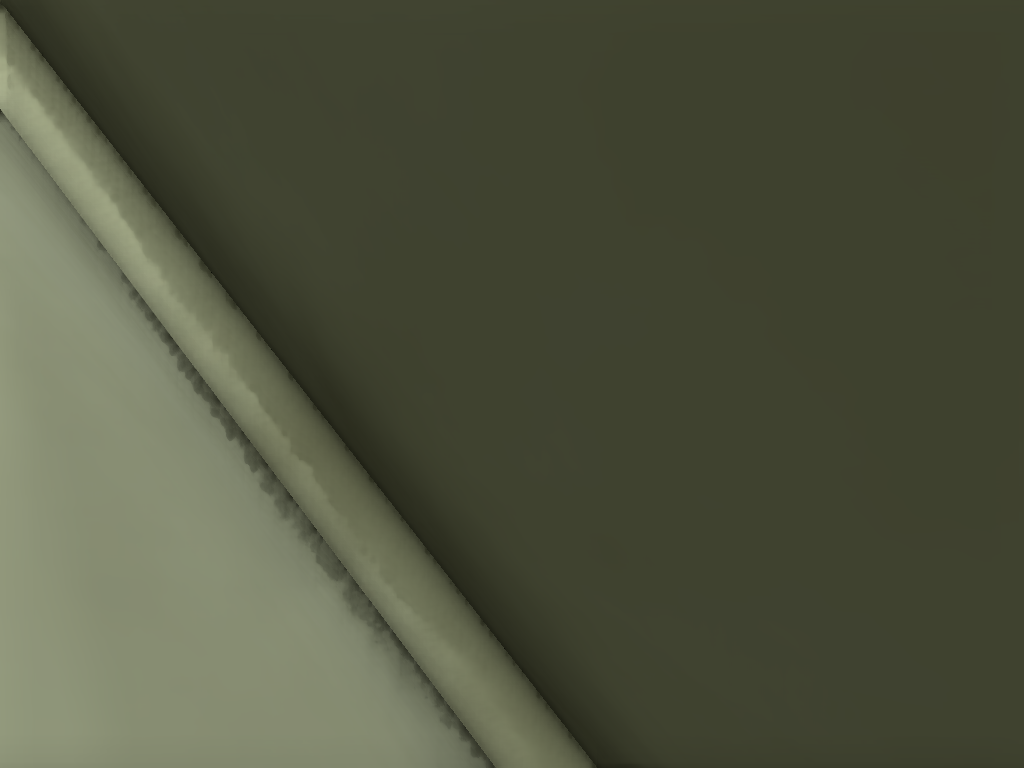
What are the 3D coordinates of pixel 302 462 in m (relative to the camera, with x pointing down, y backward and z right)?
(0.114, -0.732, -0.303)

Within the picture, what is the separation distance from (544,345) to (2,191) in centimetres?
23.6

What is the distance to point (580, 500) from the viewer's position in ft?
0.66

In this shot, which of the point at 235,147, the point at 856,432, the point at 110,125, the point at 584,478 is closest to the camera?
the point at 856,432

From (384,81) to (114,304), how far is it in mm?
270

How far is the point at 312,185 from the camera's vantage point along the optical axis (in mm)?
225

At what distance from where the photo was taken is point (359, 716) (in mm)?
138

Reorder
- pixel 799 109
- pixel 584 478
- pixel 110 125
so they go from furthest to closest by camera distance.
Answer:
1. pixel 110 125
2. pixel 584 478
3. pixel 799 109

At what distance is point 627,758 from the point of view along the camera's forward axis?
1.522ft

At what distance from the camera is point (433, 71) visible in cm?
11.9

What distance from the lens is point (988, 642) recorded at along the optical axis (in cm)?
9.3

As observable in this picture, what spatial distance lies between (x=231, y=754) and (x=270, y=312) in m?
0.56

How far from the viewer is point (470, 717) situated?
0.67 meters

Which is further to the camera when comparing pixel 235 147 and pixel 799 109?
pixel 235 147

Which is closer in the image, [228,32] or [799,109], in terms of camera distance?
[799,109]

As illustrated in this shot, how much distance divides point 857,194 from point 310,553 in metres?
0.37

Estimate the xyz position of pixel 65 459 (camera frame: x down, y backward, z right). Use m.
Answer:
(0.011, -0.076, -0.068)

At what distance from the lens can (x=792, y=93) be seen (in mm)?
67

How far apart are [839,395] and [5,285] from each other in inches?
6.84

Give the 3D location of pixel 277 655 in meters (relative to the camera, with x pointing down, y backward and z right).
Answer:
(0.057, -0.107, -0.050)

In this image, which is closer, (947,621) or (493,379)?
(947,621)

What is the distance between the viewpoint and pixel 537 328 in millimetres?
150

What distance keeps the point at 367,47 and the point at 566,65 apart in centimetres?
7.2
